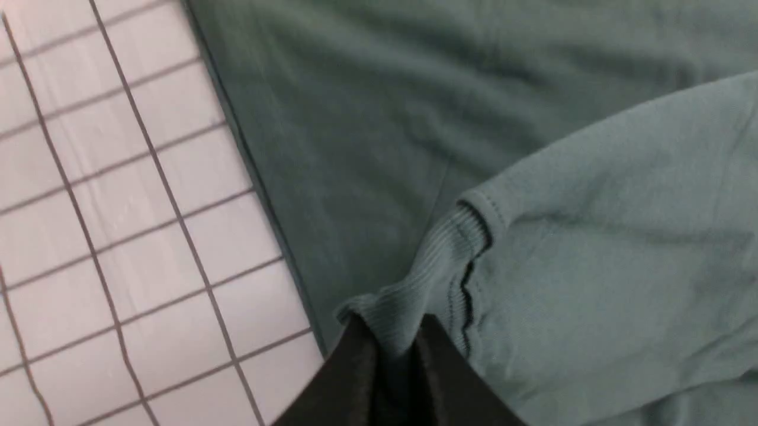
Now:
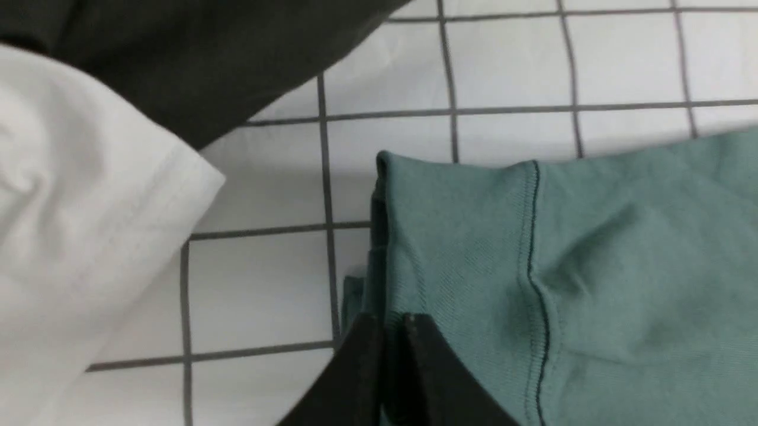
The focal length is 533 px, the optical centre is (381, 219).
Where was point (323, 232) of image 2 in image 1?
out of view
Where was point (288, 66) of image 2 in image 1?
out of view
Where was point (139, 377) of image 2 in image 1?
out of view
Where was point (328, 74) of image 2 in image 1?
out of view
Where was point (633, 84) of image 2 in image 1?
out of view
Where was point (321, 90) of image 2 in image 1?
out of view
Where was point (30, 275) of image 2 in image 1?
out of view
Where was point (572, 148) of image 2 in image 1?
out of view
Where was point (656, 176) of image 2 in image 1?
out of view
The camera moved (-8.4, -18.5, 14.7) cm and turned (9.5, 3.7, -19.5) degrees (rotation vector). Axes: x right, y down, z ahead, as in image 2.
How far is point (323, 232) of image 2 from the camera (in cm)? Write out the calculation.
Same point in image 1: out of view, so can't triangulate
Depth by eye ≈ 17.9 cm
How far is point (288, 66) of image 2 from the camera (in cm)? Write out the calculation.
Same point in image 1: out of view, so can't triangulate
Depth by eye ≈ 17.7 cm
